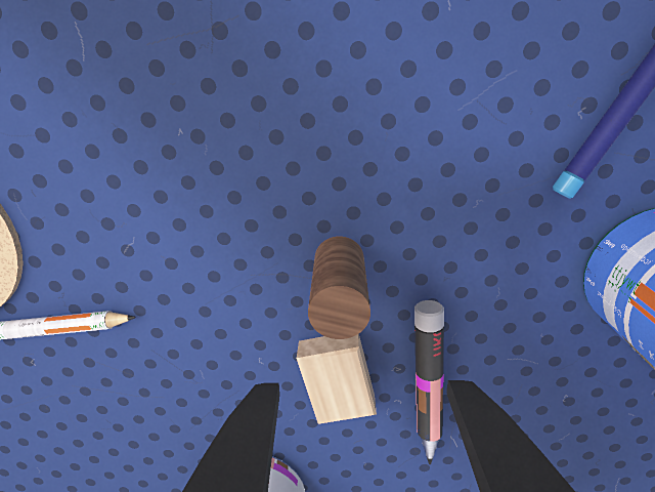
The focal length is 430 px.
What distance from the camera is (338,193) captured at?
20.5 centimetres

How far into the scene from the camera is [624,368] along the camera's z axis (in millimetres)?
241

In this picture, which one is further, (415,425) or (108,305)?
(415,425)

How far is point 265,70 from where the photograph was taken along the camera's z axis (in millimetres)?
184

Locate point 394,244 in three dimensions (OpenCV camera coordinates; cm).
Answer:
(3.4, -0.1, 21.5)

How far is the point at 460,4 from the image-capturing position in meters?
0.172

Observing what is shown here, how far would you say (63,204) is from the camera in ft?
0.692

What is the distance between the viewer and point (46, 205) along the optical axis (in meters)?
0.212

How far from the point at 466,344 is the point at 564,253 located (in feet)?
0.229

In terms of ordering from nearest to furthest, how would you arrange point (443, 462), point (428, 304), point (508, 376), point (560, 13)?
1. point (560, 13)
2. point (428, 304)
3. point (508, 376)
4. point (443, 462)

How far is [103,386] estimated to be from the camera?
25.7cm

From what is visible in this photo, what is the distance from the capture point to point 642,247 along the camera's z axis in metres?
0.184

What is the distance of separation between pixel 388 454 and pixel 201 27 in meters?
0.260

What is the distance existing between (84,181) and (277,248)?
0.098m

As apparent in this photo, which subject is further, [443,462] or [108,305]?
[443,462]

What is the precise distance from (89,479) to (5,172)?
21.0 centimetres

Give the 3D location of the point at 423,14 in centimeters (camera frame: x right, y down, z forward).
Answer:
(3.9, -9.4, 17.4)
